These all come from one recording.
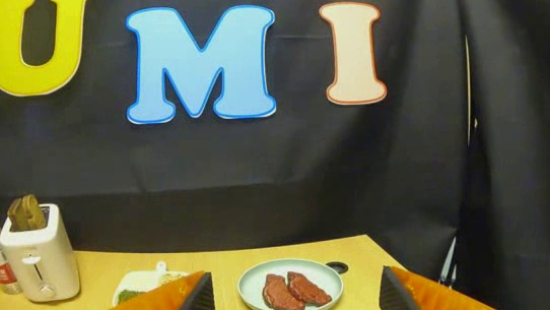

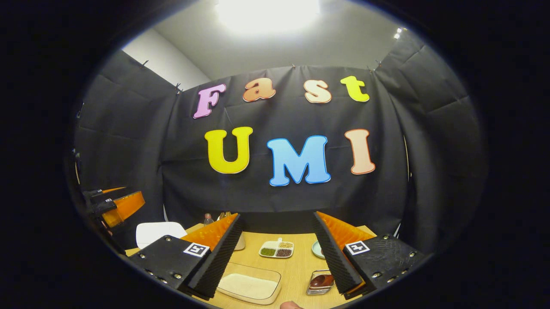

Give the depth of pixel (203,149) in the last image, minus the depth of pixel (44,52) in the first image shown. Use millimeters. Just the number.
229
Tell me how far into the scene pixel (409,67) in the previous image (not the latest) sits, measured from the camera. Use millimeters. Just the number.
779
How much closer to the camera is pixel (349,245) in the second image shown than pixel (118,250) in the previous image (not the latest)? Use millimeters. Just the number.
650
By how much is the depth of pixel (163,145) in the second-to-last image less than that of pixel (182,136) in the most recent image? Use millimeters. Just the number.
158
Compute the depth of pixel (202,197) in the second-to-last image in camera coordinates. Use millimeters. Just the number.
737
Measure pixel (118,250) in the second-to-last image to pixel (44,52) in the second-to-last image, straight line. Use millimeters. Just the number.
572
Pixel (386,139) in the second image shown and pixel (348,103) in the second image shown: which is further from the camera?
pixel (348,103) in the second image shown
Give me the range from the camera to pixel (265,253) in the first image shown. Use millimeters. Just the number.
745
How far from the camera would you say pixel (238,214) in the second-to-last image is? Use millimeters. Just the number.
762
